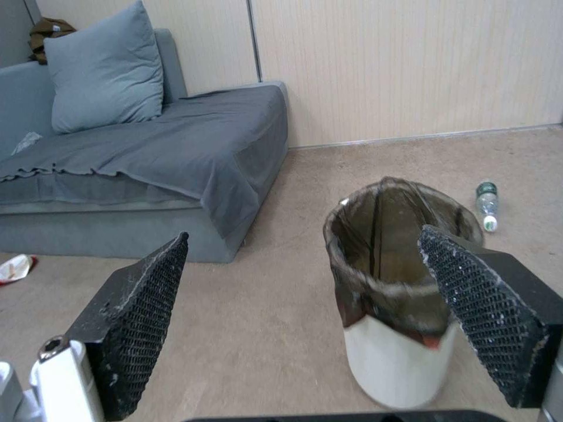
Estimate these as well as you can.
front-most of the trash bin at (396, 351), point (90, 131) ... trash bin at (396, 351)
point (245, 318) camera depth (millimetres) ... 689
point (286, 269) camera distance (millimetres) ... 804
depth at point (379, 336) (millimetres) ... 413
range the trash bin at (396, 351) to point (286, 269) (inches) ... 16.6
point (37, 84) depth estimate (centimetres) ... 131.4
